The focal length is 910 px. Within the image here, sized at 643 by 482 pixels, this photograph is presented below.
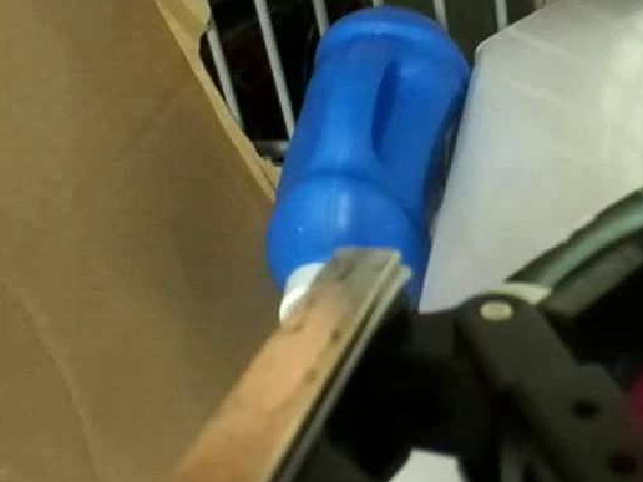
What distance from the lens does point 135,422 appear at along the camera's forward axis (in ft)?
0.967

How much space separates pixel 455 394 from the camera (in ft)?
0.396

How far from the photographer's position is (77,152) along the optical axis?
0.276m

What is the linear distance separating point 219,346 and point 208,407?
20 millimetres

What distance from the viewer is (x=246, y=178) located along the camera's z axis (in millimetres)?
346

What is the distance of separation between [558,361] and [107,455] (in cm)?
20.5

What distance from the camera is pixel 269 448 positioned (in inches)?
3.92

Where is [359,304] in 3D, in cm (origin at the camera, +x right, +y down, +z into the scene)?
(0.5, 0.9, 12.8)

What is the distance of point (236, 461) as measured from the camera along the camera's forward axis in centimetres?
9.9

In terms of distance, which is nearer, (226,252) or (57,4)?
(57,4)

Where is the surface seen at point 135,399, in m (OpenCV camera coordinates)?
(-0.053, 0.047, 0.294)

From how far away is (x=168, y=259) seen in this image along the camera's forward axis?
12.09 inches

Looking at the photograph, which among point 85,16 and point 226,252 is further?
point 226,252

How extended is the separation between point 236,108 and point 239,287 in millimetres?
64

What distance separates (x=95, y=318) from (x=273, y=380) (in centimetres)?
17.6

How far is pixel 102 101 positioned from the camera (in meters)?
0.287

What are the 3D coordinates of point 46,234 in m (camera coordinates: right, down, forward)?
(-0.071, -0.002, 0.265)

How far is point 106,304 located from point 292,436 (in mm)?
191

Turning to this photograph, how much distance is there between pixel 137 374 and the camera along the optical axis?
295mm

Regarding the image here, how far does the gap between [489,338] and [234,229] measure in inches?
9.04
